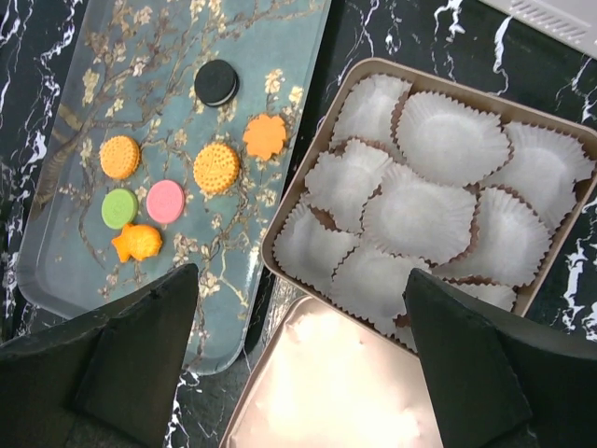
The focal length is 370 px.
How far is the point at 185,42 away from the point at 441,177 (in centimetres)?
30.8

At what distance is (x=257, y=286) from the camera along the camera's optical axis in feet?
1.067

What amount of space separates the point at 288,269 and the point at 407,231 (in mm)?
100

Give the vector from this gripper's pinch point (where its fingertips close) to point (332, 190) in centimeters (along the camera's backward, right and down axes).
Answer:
(-15.1, 2.7, -5.0)

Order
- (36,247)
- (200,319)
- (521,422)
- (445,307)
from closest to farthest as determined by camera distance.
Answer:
1. (521,422)
2. (445,307)
3. (200,319)
4. (36,247)

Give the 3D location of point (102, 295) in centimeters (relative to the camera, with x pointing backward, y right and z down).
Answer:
(-39.6, -21.9, 7.3)

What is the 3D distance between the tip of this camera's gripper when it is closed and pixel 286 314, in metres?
0.185

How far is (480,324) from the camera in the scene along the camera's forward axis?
0.086m

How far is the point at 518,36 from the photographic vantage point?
11.71 inches

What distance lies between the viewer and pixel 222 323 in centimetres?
34.9

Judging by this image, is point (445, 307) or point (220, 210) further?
point (220, 210)

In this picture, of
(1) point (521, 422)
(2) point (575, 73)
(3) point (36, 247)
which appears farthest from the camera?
(3) point (36, 247)

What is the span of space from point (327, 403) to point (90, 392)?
0.896 feet

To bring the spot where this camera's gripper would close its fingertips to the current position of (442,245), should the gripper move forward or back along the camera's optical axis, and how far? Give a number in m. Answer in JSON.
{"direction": "forward", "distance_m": 0.129}

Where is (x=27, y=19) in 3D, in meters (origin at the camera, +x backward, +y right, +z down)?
(-0.494, -0.375, -0.285)

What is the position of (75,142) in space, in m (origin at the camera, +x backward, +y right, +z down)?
(-0.434, -0.273, -0.103)

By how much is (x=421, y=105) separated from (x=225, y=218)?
204 millimetres

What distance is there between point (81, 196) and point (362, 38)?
13.84 inches

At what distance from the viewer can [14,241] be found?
0.456 metres

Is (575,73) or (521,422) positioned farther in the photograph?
(575,73)

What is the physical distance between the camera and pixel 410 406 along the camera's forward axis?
292 mm

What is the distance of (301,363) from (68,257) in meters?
0.298

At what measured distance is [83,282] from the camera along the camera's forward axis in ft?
1.334

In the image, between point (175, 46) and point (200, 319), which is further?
point (175, 46)

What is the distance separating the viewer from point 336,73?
34.4 cm

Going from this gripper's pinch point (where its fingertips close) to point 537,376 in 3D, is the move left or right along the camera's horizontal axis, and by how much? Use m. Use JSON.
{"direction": "right", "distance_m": 0.044}

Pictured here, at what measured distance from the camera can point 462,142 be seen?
29.1 cm
